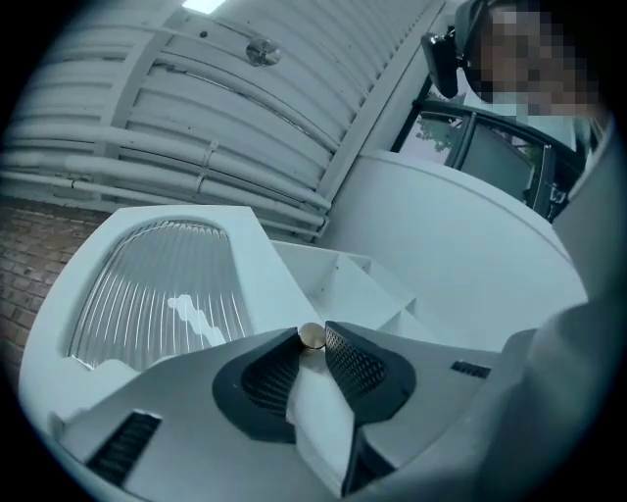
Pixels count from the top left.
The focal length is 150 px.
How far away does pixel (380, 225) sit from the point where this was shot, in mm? It's roughly 1147 mm from the lens.
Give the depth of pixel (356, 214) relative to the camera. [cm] Estimated at 133 cm.
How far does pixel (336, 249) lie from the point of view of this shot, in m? It's about 1.45 m away.
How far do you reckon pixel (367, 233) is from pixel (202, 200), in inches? I get 49 in.
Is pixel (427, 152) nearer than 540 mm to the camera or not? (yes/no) no
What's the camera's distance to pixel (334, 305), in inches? 24 in, roughly.
